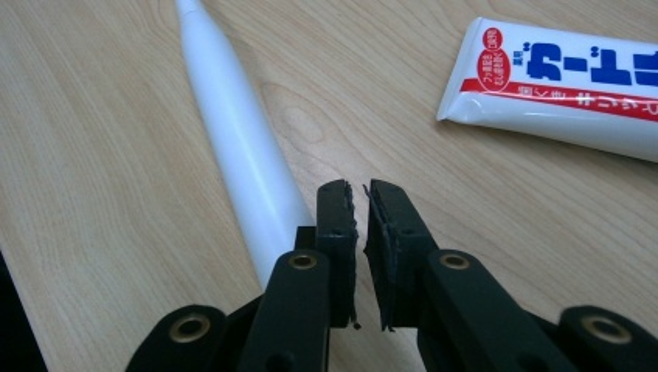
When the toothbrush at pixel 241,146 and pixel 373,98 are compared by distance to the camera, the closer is the toothbrush at pixel 241,146.
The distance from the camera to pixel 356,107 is 15.6 cm.
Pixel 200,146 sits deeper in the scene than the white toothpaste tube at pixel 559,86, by 2.6 cm.
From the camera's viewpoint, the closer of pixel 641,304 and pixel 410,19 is pixel 641,304.
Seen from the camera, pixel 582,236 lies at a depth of 12.5 cm.
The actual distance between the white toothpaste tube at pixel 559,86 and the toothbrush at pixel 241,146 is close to 12.5 cm.
